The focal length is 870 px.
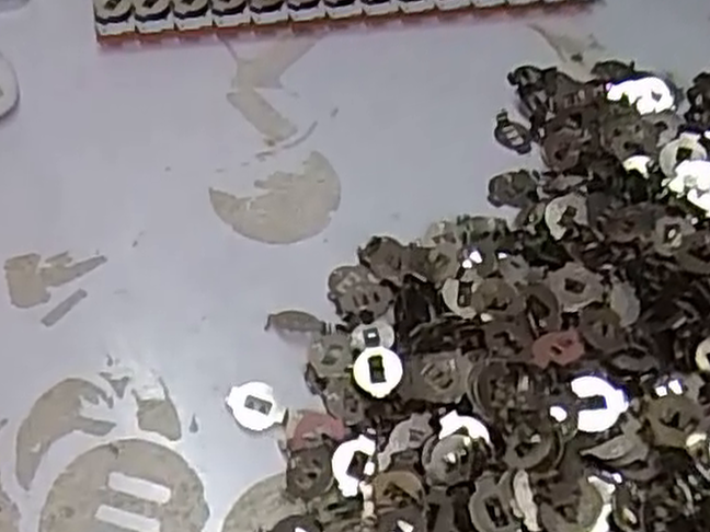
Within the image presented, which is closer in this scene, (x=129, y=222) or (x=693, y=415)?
(x=693, y=415)

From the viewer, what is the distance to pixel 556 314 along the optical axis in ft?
1.025

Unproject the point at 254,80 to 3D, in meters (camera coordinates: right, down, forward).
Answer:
(-0.045, -0.084, 0.391)

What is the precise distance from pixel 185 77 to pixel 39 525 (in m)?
0.204

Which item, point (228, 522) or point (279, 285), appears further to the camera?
point (279, 285)

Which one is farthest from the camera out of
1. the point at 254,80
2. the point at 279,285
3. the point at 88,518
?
the point at 254,80

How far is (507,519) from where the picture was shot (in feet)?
0.926

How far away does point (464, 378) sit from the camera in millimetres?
301

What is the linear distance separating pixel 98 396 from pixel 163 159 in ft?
0.353

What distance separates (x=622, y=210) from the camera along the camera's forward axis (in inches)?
13.81

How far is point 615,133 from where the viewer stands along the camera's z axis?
391 mm

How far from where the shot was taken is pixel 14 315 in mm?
321

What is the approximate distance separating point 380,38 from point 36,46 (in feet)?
0.524

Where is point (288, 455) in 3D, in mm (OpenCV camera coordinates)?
(-23, 66, 304)

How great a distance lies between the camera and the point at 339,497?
29.5 cm

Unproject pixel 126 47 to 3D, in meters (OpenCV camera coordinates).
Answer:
(-0.106, -0.101, 0.394)

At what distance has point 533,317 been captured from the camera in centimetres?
31.4

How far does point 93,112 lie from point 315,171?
0.333 feet

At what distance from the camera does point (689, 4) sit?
0.442m

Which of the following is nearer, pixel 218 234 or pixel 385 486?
pixel 385 486

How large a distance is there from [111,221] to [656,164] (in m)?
0.219

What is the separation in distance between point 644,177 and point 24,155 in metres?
0.255

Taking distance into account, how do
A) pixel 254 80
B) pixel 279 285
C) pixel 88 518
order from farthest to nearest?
pixel 254 80, pixel 279 285, pixel 88 518
